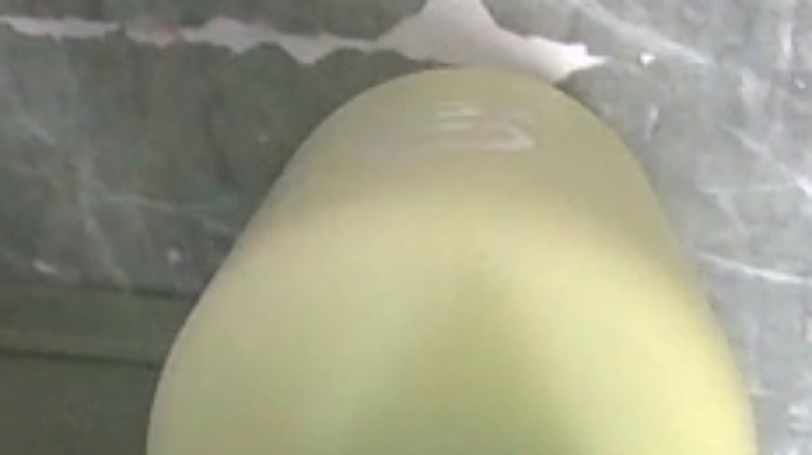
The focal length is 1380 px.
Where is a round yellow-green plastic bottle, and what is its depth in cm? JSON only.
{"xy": [460, 292], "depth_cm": 15.3}
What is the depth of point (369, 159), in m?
0.18
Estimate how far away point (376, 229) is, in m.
0.16
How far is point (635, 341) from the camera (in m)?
0.16
